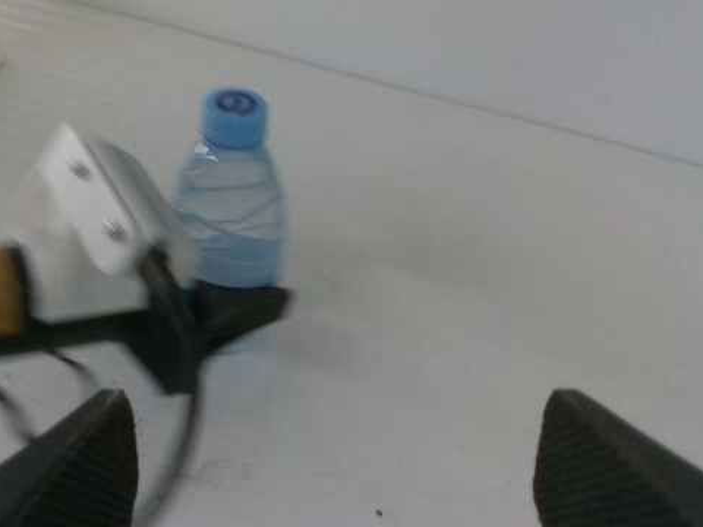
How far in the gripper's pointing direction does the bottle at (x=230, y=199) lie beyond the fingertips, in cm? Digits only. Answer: 22.0
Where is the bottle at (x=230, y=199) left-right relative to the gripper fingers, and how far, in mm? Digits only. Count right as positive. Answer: -42
